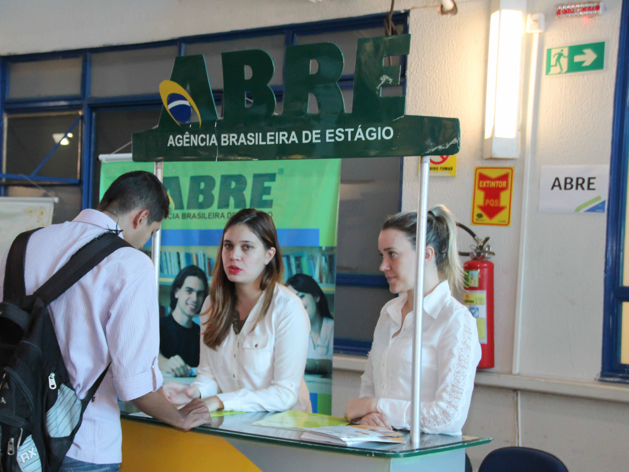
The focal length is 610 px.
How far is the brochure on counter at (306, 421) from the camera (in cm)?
191.7
